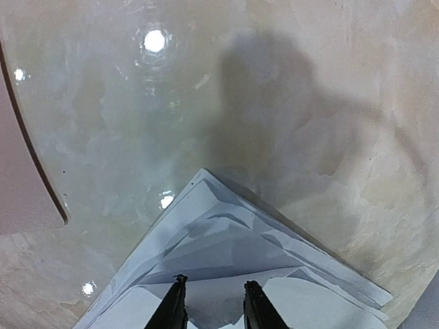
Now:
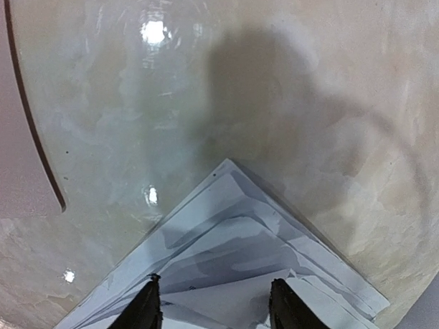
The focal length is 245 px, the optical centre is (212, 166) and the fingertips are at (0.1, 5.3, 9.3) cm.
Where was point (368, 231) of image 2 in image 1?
[356, 227]
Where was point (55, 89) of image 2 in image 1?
[48, 119]
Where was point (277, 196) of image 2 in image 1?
[254, 199]
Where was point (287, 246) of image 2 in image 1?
[272, 244]
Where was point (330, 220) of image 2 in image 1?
[313, 219]
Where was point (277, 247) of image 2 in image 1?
[263, 246]
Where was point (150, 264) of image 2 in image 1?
[143, 266]
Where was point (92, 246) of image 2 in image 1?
[93, 254]
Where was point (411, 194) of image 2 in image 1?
[398, 188]
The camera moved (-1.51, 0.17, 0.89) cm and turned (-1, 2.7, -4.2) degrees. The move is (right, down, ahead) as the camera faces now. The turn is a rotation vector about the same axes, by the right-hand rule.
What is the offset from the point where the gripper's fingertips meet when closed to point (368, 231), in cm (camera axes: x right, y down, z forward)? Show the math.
Match in image 1: (356, 227)
Lens distortion: too large to triangulate
Estimated depth ≈ 11.9 cm
Right of the camera ≈ 9.1 cm
Down from the camera ≈ 3.8 cm
From the fingertips = (right, down, depth) - fingertips = (9.1, 3.8, 11.9) - (0.1, 5.3, 9.3) = (9.0, -1.5, 2.6) cm
Between the fingers? no
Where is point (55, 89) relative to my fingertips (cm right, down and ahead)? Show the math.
Match in image 1: (48, 119)
Lens distortion: too large to triangulate
Estimated depth ≈ 8.2 cm
Right of the camera ≈ -6.4 cm
Down from the camera ≈ -3.1 cm
From the fingertips = (right, down, depth) - fingertips = (-6.4, -3.1, 8.2) - (0.1, 5.3, 9.3) = (-6.5, -8.4, -1.1) cm
Between the fingers? no
